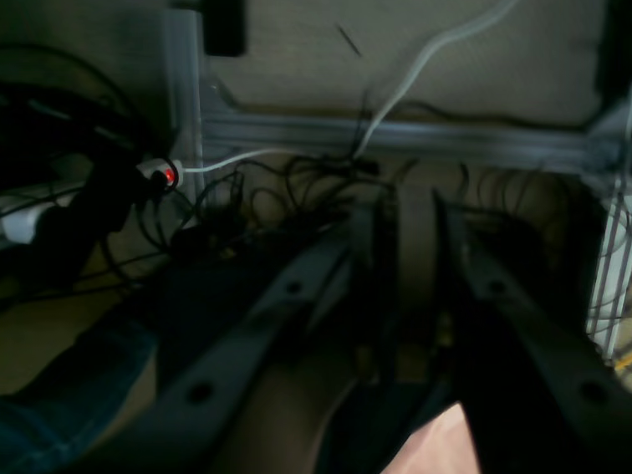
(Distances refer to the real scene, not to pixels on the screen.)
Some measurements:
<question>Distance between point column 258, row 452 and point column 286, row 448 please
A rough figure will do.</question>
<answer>About 0.01 m</answer>
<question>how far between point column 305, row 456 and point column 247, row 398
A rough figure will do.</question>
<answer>About 0.03 m</answer>
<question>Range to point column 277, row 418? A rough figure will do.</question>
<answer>About 0.07 m</answer>
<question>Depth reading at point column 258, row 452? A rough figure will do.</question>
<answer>About 0.07 m</answer>
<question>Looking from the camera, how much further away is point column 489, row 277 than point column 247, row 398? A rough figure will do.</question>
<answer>About 0.02 m</answer>
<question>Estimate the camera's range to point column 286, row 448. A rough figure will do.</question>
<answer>About 0.07 m</answer>
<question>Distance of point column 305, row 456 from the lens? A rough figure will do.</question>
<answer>About 0.08 m</answer>
